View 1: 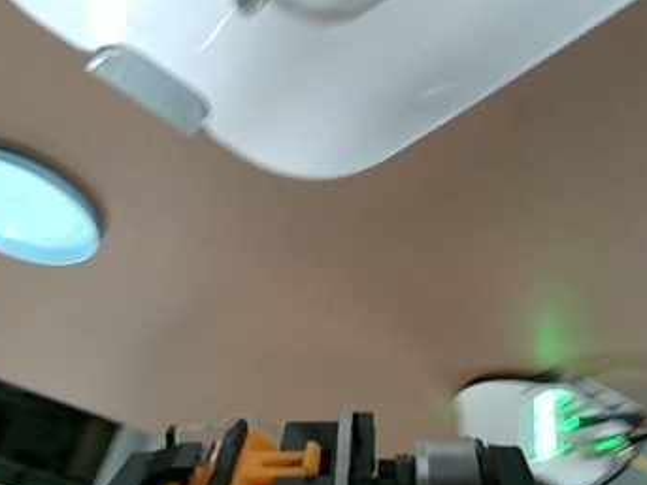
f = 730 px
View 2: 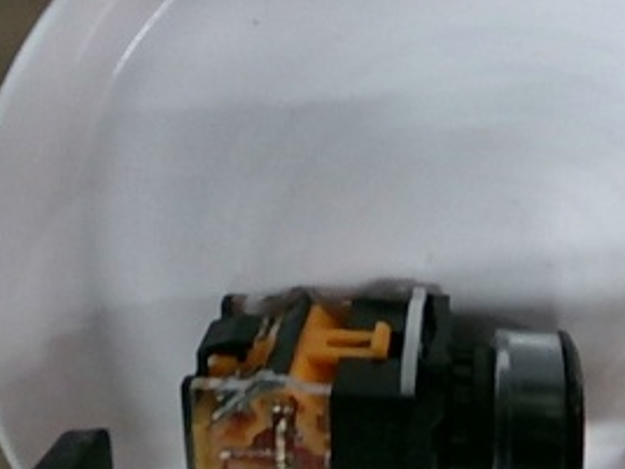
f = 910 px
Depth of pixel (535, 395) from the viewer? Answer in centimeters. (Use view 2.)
approximately 15.3 centimetres
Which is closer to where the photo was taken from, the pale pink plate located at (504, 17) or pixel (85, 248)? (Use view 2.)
the pale pink plate located at (504, 17)
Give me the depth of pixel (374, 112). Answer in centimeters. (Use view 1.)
approximately 37.0 centimetres
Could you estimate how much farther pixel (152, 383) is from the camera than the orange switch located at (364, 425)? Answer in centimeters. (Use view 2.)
approximately 3.5 centimetres
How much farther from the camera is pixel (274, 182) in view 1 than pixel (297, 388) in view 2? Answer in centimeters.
52.9 centimetres
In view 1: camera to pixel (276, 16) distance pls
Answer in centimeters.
approximately 33.1 centimetres
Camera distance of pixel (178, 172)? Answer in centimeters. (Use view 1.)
approximately 70.1 centimetres
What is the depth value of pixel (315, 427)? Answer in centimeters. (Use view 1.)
approximately 14.9 centimetres
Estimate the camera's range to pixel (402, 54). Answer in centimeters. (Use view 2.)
approximately 15.3 centimetres
